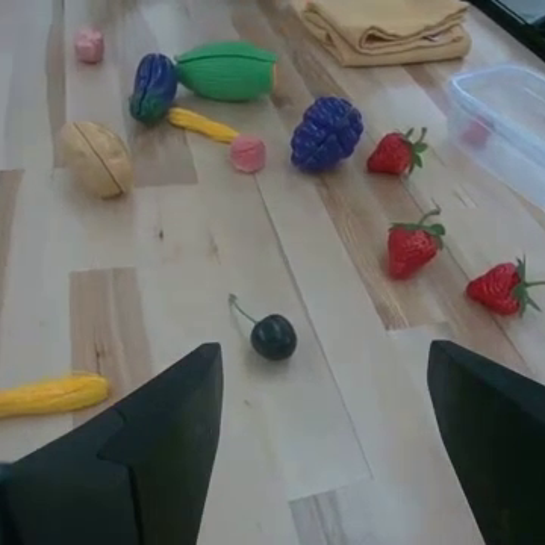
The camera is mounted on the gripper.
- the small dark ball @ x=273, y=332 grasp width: 2.3 cm
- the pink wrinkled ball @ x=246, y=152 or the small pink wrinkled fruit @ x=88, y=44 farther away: the small pink wrinkled fruit
